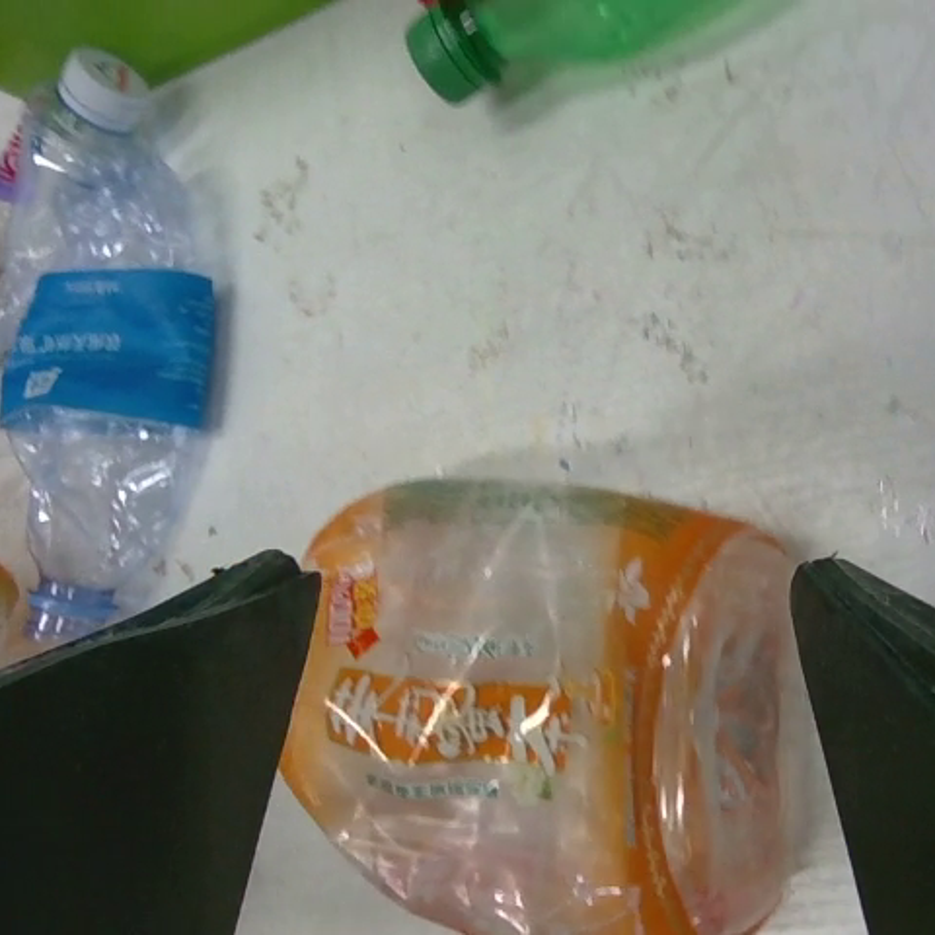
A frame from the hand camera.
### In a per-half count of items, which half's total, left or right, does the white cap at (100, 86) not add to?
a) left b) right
b) right

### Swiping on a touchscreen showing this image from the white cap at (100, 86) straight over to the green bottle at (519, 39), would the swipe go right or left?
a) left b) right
b) right

